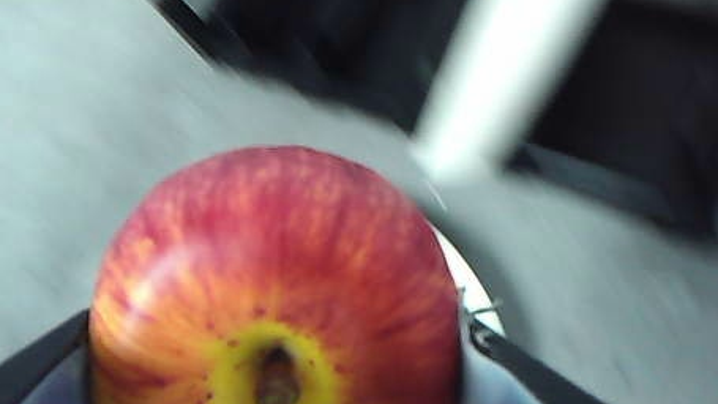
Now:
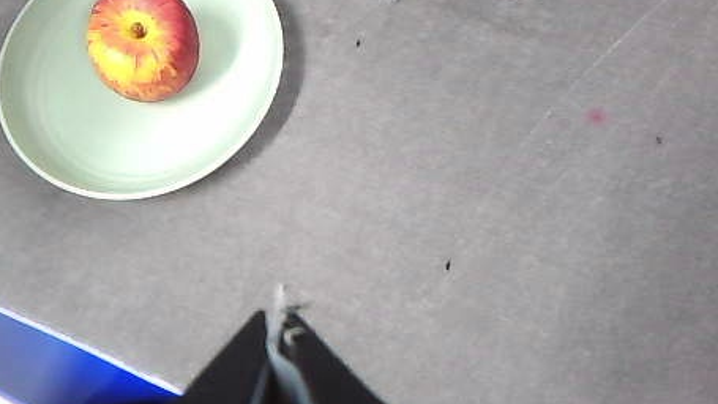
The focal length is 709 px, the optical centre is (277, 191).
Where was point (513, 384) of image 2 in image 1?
out of view
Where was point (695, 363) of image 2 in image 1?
out of view
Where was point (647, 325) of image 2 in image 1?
out of view
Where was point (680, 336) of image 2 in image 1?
out of view
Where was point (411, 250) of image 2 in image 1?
out of view
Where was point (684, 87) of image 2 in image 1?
out of view
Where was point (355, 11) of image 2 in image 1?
[616, 311]
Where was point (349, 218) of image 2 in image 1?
out of view
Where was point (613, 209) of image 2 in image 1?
out of view
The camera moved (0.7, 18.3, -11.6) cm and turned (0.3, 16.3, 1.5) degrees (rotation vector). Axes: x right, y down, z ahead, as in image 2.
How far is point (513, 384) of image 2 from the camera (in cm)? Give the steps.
In image 1: out of view, so can't triangulate
Depth by eye ~ 39.5 cm
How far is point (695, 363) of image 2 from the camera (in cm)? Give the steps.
In image 1: out of view, so can't triangulate
Depth by eye ~ 38.5 cm
